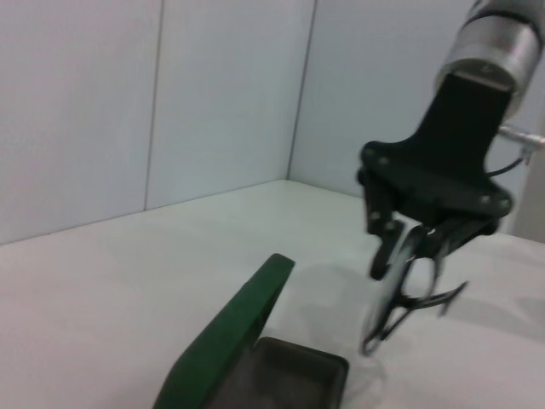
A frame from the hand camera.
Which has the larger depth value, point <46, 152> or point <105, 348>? That's point <46, 152>.
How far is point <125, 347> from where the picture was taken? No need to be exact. I'd say 358 millimeters.
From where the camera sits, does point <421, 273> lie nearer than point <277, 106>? yes
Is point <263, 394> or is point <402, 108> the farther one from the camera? Point <402, 108> is further away.
